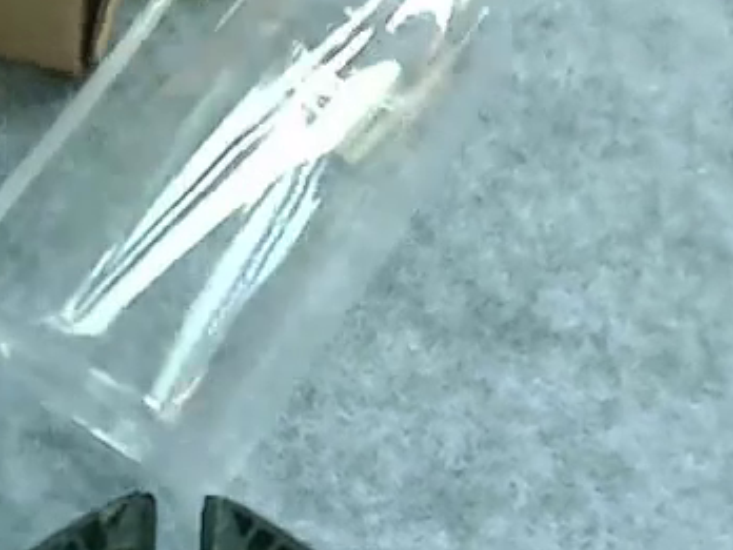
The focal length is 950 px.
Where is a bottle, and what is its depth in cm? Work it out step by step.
Position in the image: (169, 275)
Endpoints: (165, 61), (403, 231)
Size in the image = sqrt((403 - 165)^2 + (231 - 61)^2) = 292 px
Physical size ≈ 5.1 cm
Distance = focal length * physical size / size in the image = 950 * 5.1 / 292 = 16.6 cm
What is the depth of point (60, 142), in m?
0.158
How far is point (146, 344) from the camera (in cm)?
15.2
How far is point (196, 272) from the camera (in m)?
0.157
